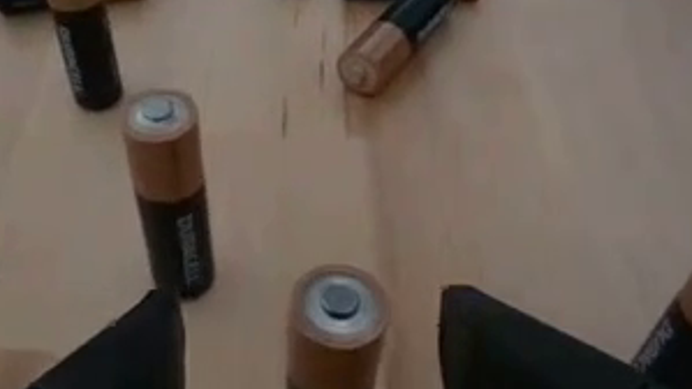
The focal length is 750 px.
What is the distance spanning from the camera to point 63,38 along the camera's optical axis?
18.2cm

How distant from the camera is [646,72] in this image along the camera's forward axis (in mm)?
222

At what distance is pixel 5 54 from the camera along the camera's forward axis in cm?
21.4

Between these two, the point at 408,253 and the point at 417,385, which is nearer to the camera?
the point at 417,385

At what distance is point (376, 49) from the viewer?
0.673ft

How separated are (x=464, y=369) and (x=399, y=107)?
4.67 inches

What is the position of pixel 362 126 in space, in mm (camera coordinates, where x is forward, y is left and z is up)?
(201, -3, 18)

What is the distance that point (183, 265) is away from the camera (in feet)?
0.49

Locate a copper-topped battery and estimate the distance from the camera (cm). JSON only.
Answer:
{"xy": [334, 367], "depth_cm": 10.4}

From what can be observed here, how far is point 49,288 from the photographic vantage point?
16.0 centimetres

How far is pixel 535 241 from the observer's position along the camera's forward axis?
0.18 metres

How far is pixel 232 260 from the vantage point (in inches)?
6.63

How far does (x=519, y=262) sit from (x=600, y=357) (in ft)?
0.29

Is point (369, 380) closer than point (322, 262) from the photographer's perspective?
Yes

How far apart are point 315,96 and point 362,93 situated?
13mm

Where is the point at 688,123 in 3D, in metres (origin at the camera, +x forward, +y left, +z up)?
(0.208, -0.087, 0.018)

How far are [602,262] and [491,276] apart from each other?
0.083 feet

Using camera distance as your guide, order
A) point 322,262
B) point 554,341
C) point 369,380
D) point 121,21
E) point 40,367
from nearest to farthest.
point 554,341 → point 369,380 → point 40,367 → point 322,262 → point 121,21
